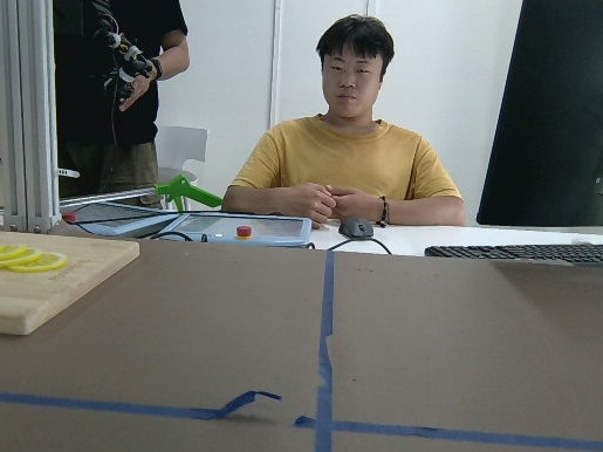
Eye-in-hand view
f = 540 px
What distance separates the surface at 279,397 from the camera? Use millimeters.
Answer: About 344 millimeters
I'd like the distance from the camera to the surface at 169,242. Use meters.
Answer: About 0.719 meters
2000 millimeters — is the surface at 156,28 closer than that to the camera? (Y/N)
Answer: Y
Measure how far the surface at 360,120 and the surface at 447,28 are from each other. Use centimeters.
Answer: About 117.8 centimeters
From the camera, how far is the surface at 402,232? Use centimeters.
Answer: About 130.5 centimeters
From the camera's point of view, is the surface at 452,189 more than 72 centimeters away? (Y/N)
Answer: Y
